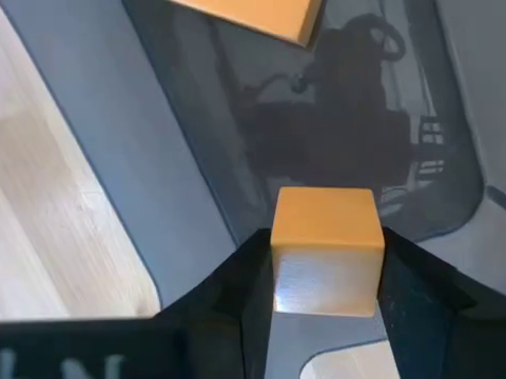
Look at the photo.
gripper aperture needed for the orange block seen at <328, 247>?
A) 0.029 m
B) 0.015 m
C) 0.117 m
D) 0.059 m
A
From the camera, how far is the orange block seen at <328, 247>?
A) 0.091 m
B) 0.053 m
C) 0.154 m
A
